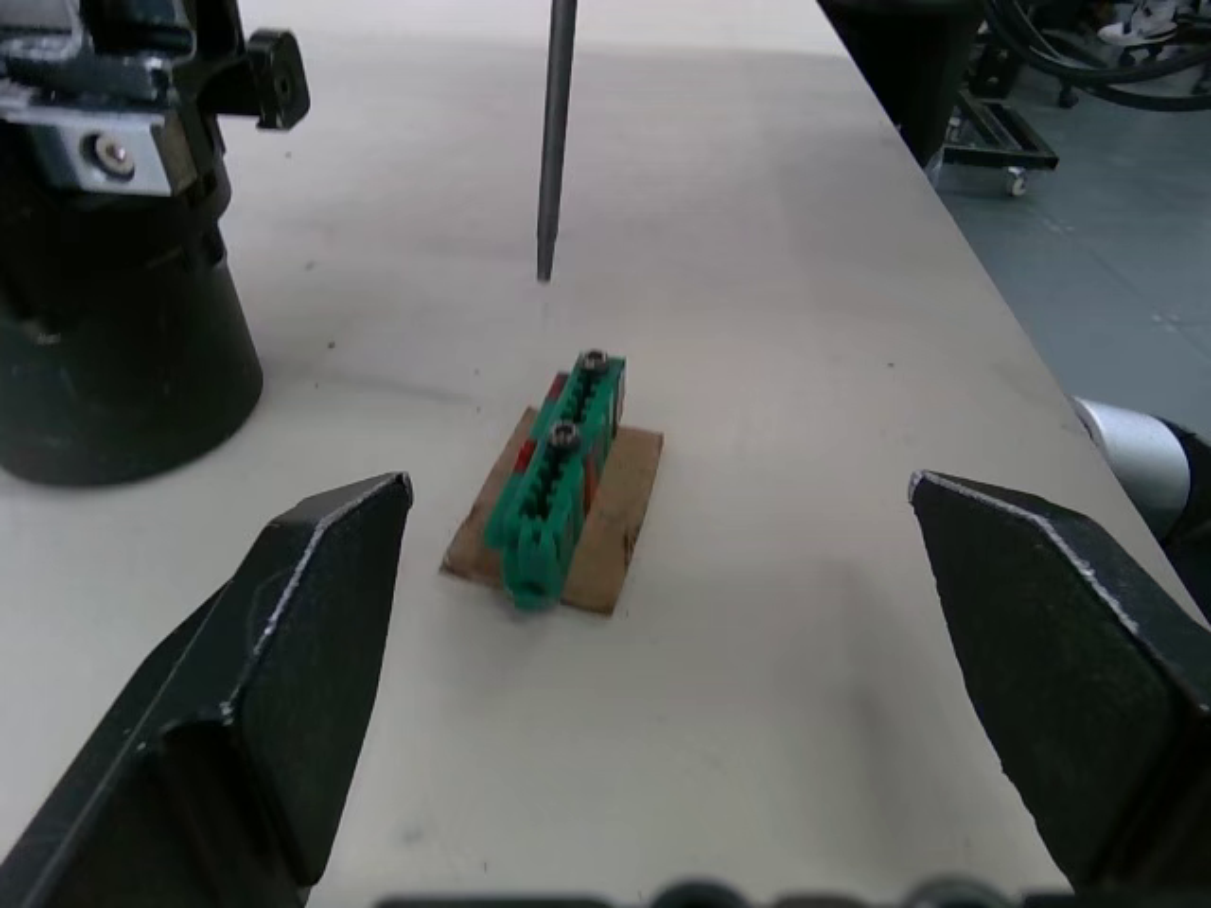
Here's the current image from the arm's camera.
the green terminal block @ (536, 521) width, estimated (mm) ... 14
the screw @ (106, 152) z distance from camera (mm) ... 97
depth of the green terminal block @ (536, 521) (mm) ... 110
